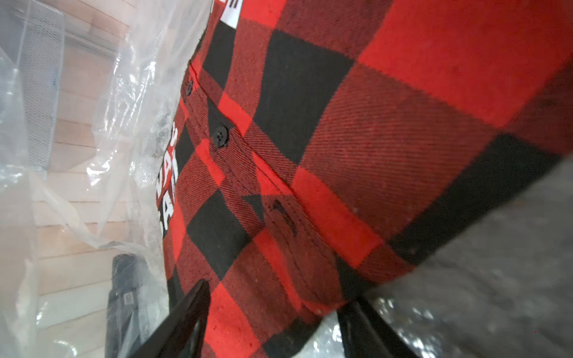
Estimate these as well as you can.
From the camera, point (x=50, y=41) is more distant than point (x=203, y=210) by 309mm.
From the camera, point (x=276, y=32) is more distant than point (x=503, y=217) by 29mm.
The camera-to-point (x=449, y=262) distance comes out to 68mm.
